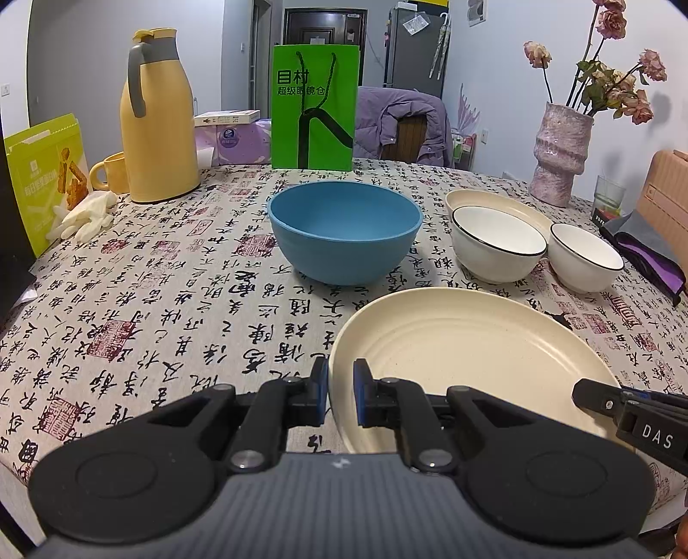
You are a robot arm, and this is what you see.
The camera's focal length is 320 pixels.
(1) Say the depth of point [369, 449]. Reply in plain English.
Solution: The camera is separated from point [369, 449] by 140mm.
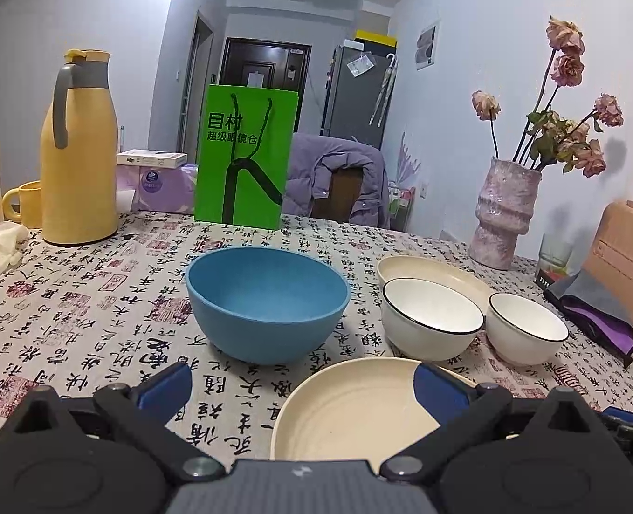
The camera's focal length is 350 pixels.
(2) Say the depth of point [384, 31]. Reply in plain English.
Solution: The camera is separated from point [384, 31] by 3291mm.
